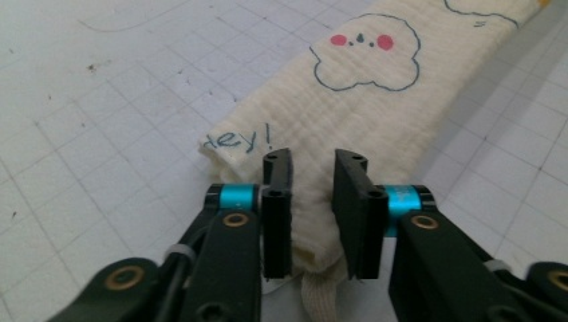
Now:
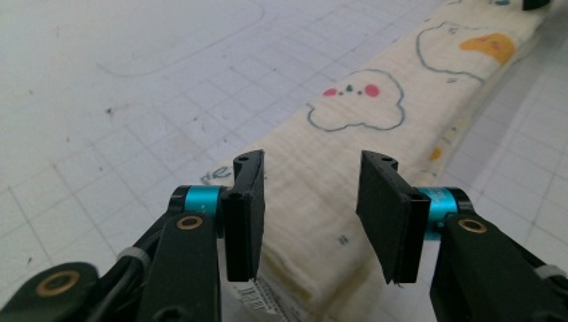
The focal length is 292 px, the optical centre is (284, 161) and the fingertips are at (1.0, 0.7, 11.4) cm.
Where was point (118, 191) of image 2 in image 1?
[101, 146]
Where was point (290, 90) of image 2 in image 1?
[280, 39]
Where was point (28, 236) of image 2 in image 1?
[12, 192]
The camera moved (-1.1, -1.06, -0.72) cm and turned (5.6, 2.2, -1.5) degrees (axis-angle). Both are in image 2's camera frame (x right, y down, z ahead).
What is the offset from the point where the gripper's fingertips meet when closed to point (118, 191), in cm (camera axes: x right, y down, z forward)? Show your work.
Same point in image 1: (101, 146)
Lens distortion: small
Without the rotation = (101, 146) rotated by (-5.6, -2.2, 1.5) degrees = (85, 169)
Shift in x = 85 - 118 = -33 px
Pixels from centre = 85 - 284 = -199 px
Depth = (focal length × move right - pixels from centre × move ahead) / shift = (292 × (-1.1) - (-199) × (-0.72)) / (-33) = (-321.2 - 143.28) / (-33) = -464.48 / (-33) = 14.1 cm
Right of the camera = (x - centre x) × depth / focal length = (118 - 284) × 14.1 / 292 = -8.0 cm
Down from the camera = (y - centre y) × depth / focal length = (191 - 161) × 14.1 / 292 = 1.4 cm
Offset = (right, down, depth) - fingertips = (-8.0, 1.4, 14.1) - (1.0, 0.7, 11.4) = (-9.0, 0.7, 2.7) cm
Between the fingers? no
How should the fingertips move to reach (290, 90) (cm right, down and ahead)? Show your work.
Same point in image 1: (280, 39)
Lens distortion: small
Without the rotation = (280, 39) rotated by (-5.6, -2.2, 1.5) degrees = (272, 71)
Shift in y = 71 - 90 = -19 px
Pixels from centre = 71 - 161 = -90 px
Depth = (focal length × move down - pixels from centre × move ahead) / shift = (292 × (-1.06) - (-90) × (-0.72)) / (-19) = (-309.52 - 64.8) / (-19) = -374.32 / (-19) = 19.7 cm
Right of the camera = (x - centre x) × depth / focal length = (290 - 284) × 19.7 / 292 = 0.4 cm
Down from the camera = (y - centre y) × depth / focal length = (90 - 161) × 19.7 / 292 = -4.8 cm
Offset = (right, down, depth) - fingertips = (0.4, -4.8, 19.7) - (1.0, 0.7, 11.4) = (-0.6, -5.5, 8.3) cm
Between the fingers? no
